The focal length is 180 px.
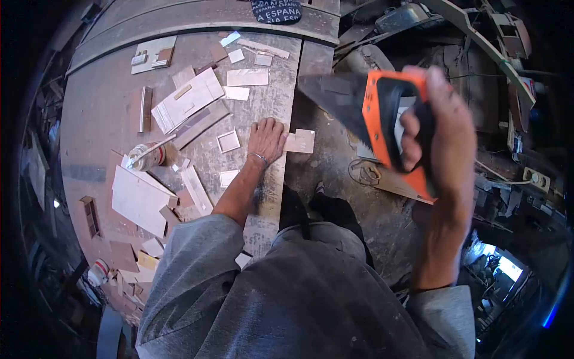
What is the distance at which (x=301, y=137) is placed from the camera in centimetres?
56.1

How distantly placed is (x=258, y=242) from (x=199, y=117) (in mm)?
465

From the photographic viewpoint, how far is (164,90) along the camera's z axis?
411 millimetres

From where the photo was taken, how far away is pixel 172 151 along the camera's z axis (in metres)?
0.48

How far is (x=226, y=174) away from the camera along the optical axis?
52.9 centimetres

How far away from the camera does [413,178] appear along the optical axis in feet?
0.52

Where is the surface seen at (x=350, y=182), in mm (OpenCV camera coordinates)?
(449, -25, 1508)

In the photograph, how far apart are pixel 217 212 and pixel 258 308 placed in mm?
207

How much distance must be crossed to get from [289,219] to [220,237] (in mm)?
1260

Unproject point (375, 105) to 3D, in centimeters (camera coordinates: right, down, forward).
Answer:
(9.9, -10.1, 20.3)

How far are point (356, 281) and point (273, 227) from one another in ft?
1.36

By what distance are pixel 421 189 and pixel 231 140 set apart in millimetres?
498

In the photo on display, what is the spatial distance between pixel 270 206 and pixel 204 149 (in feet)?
0.93

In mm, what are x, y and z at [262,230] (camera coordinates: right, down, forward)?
(-121, 157, 625)

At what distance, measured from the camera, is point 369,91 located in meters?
0.21

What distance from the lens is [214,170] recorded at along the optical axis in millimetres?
532

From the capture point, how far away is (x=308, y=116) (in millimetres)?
1349

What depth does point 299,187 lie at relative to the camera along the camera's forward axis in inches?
55.97
